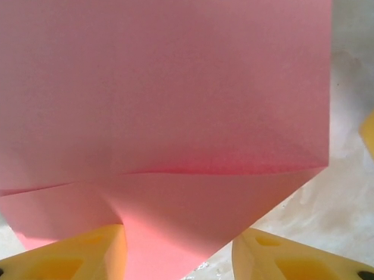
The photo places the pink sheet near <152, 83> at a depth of 9.2 centimeters.
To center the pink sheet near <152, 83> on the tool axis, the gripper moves 0.9 centimeters left and 4.5 centimeters up.
